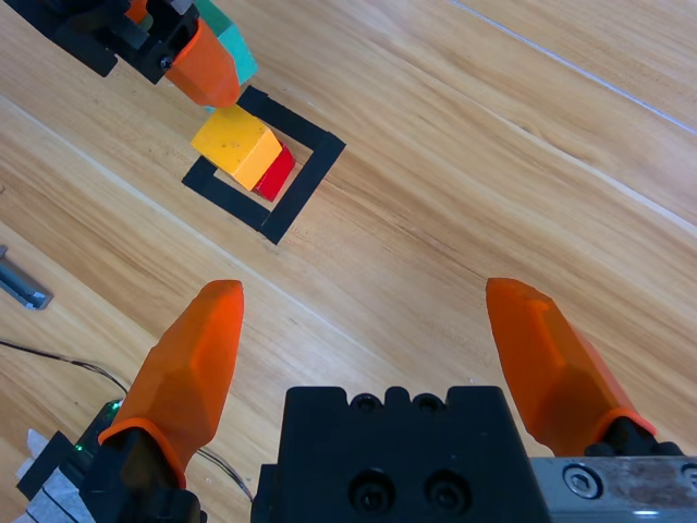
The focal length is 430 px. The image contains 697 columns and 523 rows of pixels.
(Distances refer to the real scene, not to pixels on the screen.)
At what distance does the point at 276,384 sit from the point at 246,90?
0.249 m

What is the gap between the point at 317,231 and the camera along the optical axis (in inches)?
13.74

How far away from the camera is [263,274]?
0.349m

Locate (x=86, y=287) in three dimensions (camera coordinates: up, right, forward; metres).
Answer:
(-0.014, -0.223, 0.360)

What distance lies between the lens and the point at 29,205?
0.373 metres

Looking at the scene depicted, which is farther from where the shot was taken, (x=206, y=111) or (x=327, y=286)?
(x=206, y=111)

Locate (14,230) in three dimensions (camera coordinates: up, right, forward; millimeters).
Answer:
(35, -294, 372)

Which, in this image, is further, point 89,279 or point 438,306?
point 89,279

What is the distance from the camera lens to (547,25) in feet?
1.153

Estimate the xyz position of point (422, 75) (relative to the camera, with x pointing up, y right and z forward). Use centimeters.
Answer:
(16.3, 6.2, 35.6)

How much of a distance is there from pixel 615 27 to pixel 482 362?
0.294 metres

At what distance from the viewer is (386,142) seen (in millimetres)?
352

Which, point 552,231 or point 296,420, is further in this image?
point 552,231

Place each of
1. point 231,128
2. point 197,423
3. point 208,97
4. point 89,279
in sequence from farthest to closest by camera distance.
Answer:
point 89,279 → point 231,128 → point 208,97 → point 197,423

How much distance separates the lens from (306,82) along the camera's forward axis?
0.364 meters

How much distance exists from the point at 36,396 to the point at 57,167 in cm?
19.8

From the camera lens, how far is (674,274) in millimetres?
322

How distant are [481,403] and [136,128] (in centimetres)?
39.0

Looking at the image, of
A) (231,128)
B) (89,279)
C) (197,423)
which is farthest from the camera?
(89,279)

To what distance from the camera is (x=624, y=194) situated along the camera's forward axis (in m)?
0.331

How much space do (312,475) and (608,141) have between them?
0.368 meters

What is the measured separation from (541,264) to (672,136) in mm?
145

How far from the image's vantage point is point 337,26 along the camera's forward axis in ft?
1.206
